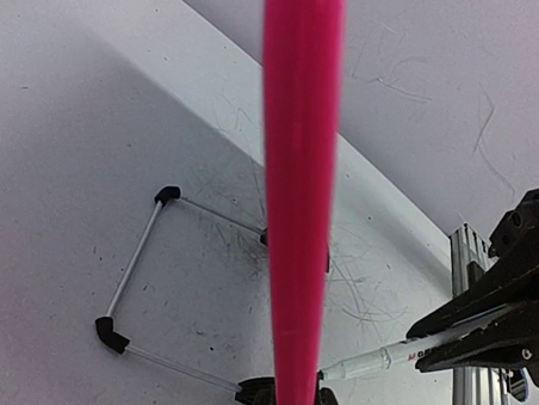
If the two objects were slid sideways until they lined up along the camera's line of sight, which would be blocked from view, the pink strip near (304,155) or the marker near (373,366)?
=> The marker
Assuming the pink strip near (304,155) and the marker near (373,366) were identical in real size, which would cover more pixels, the pink strip near (304,155) or the marker near (373,366)?
=> The pink strip
